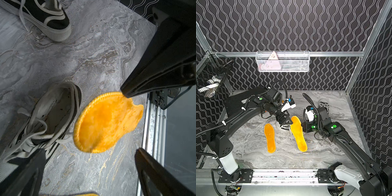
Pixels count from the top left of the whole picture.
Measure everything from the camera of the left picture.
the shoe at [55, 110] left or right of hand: left
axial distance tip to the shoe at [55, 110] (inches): 6.3
